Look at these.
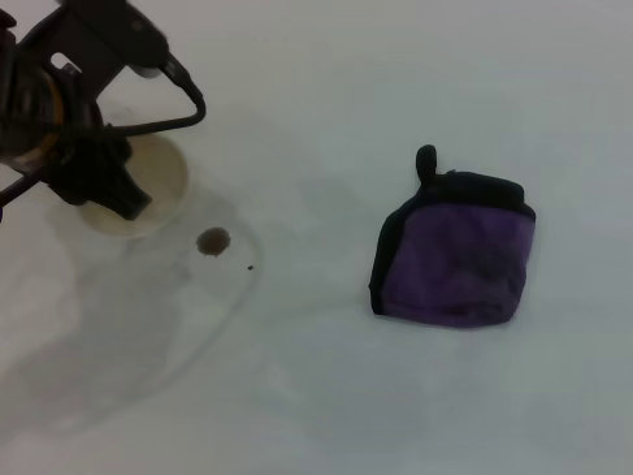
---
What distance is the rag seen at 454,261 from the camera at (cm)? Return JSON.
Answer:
{"estimate_cm": 55}
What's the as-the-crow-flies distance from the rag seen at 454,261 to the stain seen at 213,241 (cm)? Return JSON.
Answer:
{"estimate_cm": 18}
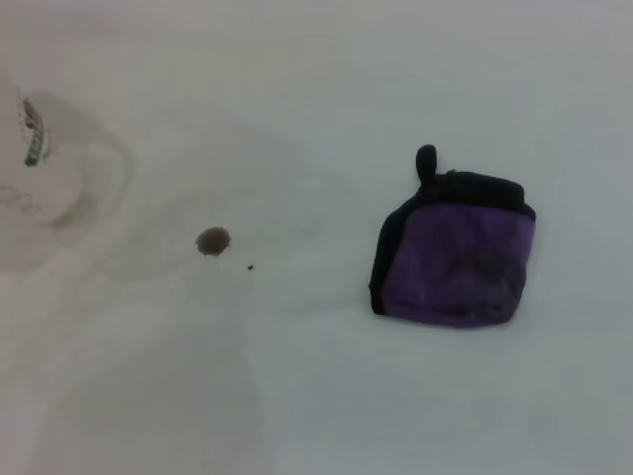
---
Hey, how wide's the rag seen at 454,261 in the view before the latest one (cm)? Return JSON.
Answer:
{"estimate_cm": 11}
